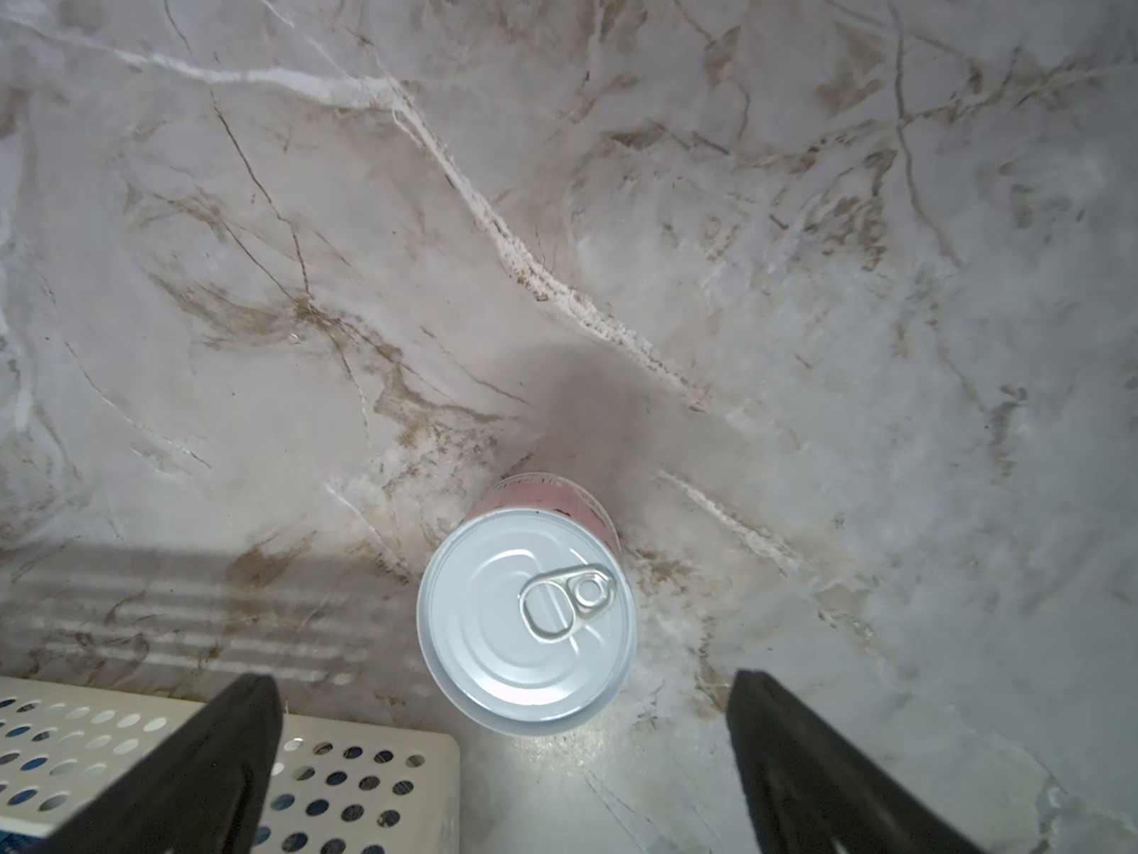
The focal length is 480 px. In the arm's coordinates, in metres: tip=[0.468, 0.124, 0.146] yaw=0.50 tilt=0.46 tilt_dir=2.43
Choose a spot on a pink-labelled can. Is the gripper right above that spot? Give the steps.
Pink-labelled can: at (524, 597)
Going straight down, the gripper lands at: (544, 580)
Error right in the picture: about -0.007 m
Error up in the picture: about -0.006 m
Picture right, in the arm's axes = (cos(yaw), sin(yaw)) = (cos(0.50), sin(0.50)) = (0.878, 0.479)
Picture up, in the arm's axes = (-sin(yaw), cos(yaw)) = (-0.479, 0.878)
Move = error right * picture right + error up * picture up = -0.007 * (0.878, 0.479) + (-0.006) * (-0.479, 0.878) = (-0.003, -0.009) m
Goal = tip + move = (0.468, 0.124) + (-0.003, -0.009) = (0.465, 0.115) m
Distance to move = sqrt((-0.003)^2 + (-0.009)^2) = 0.009 m
Lined up (within 0.02 m)? 0.009 < 0.02, so yes
